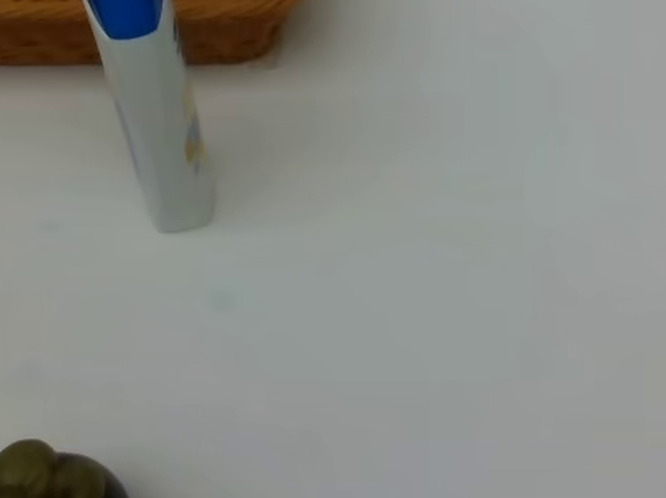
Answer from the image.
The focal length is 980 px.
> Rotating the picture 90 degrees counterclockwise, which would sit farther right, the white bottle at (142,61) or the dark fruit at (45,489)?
The dark fruit
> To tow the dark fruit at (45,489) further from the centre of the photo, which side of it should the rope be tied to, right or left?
Left
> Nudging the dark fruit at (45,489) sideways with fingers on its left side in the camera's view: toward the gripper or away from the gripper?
Toward the gripper
